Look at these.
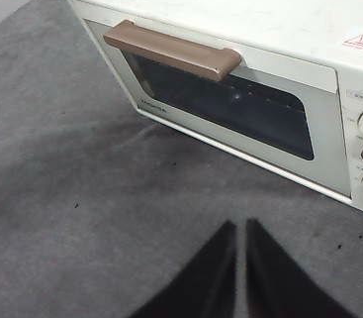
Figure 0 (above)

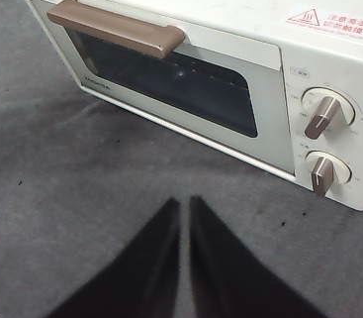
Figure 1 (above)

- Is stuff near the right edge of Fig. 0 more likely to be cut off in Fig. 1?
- No.
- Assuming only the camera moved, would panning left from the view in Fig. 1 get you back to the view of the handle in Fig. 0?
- Yes.
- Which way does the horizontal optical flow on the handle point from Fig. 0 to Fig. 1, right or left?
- Left.
